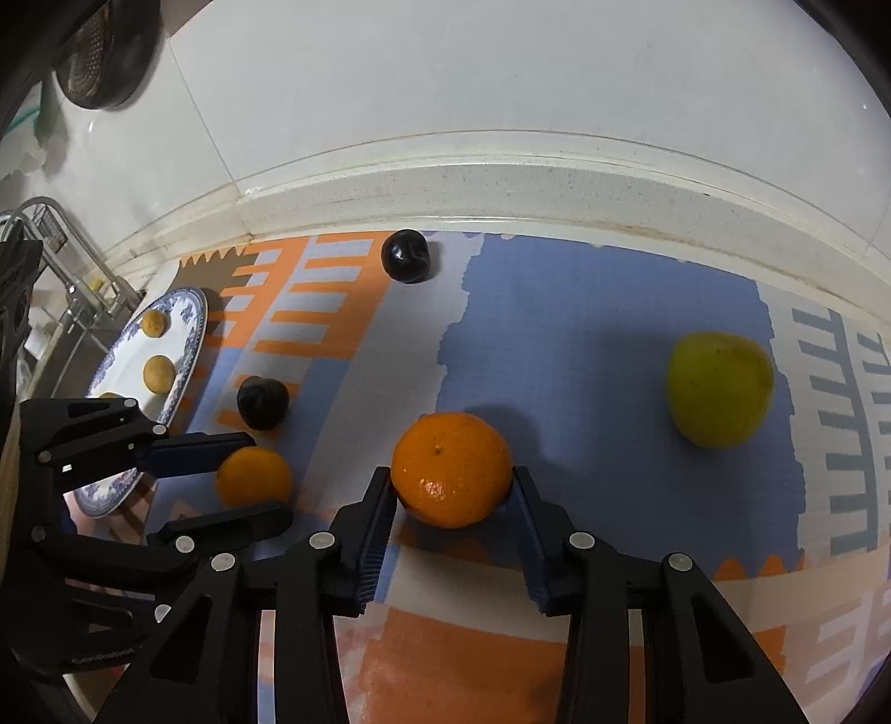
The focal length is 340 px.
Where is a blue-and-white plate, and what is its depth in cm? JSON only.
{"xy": [181, 330], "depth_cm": 21.2}
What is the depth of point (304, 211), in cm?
24.5
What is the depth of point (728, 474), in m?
0.11
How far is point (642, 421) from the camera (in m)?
0.13
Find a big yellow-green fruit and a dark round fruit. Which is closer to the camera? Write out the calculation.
Big yellow-green fruit: pixel (719, 373), depth: about 9.0 cm
Dark round fruit: pixel (404, 255), depth: about 17.7 cm
Depths: 9.0 < 17.7
Answer: big yellow-green fruit
